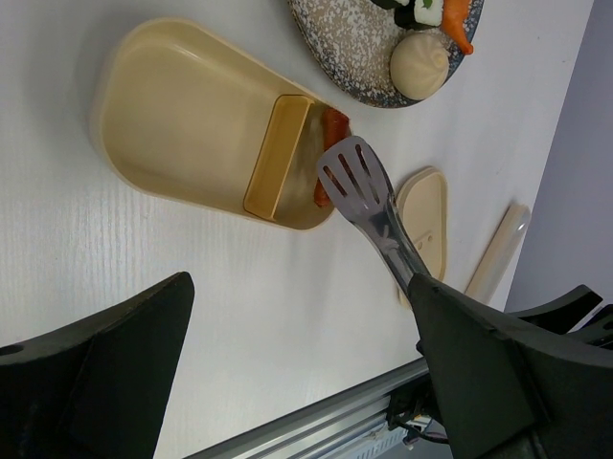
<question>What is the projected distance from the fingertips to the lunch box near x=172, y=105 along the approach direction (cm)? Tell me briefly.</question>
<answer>About 14.3 centimeters along the axis.</answer>
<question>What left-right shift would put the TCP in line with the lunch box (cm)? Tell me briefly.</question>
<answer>Roughly 8.9 centimeters to the left for the lunch box.</answer>
